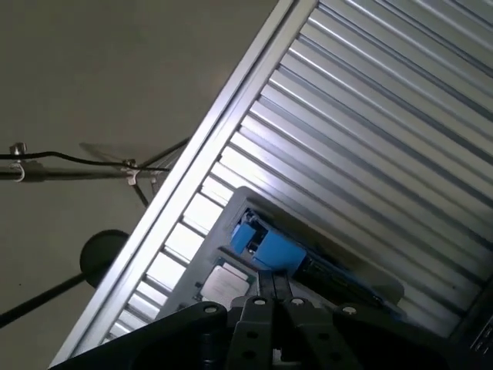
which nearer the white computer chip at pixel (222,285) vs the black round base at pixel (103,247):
the white computer chip
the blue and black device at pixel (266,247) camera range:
0.176 m
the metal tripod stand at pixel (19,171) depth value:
0.412 m
